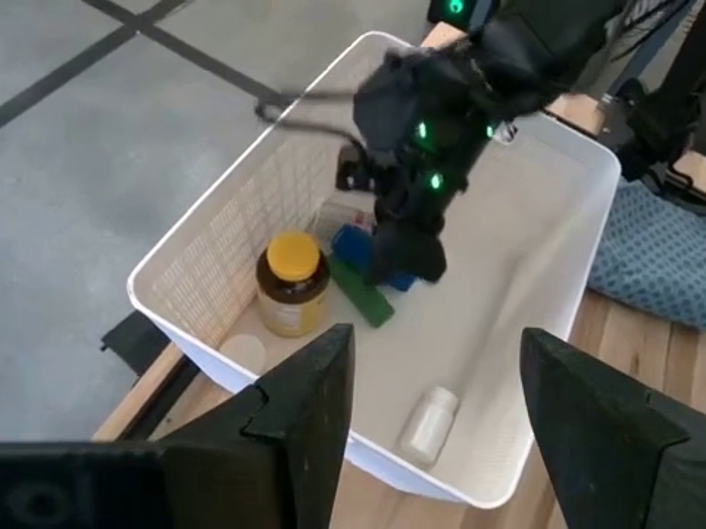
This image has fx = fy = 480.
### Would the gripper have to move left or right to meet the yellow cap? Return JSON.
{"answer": "left"}

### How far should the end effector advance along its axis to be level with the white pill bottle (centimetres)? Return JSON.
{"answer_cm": 32.0}

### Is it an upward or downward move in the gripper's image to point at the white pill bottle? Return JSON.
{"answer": "down"}

